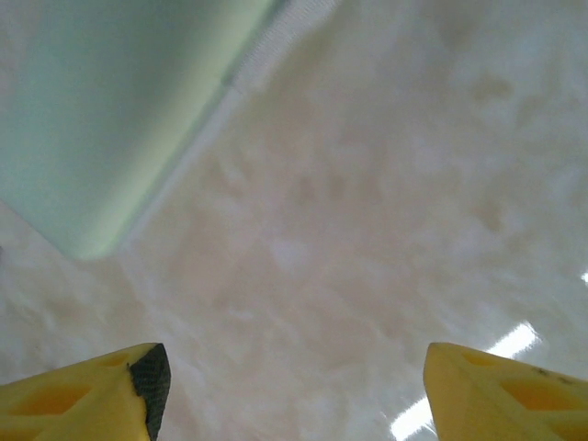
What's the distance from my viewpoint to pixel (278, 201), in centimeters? About 17.2 cm.
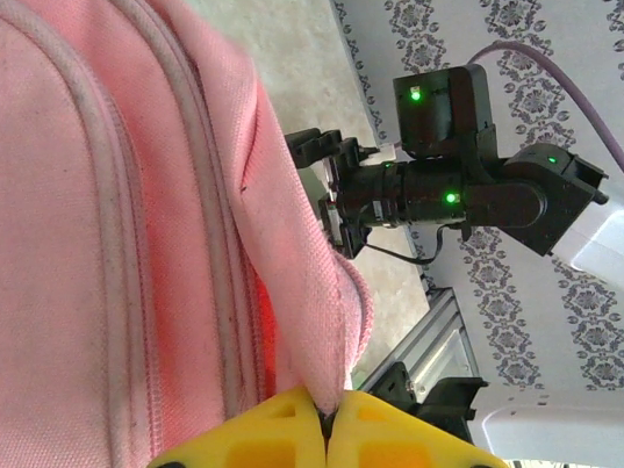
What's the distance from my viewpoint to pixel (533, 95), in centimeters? About 62.4 cm.
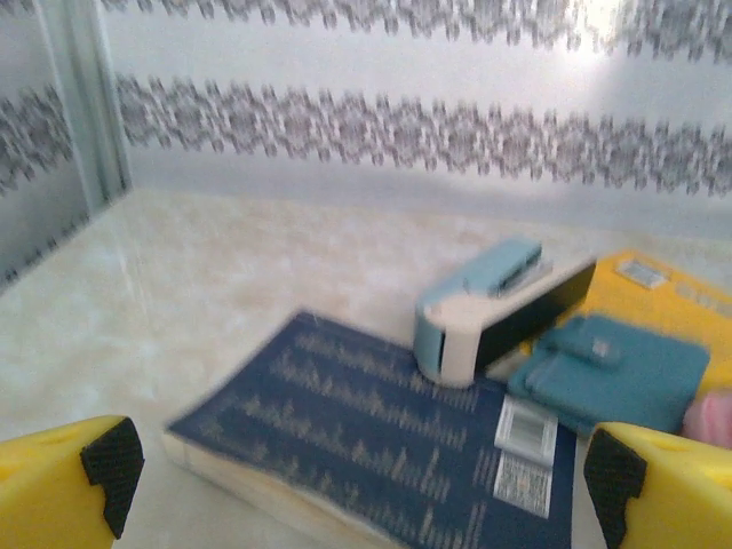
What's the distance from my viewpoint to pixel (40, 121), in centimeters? About 39.6 cm.
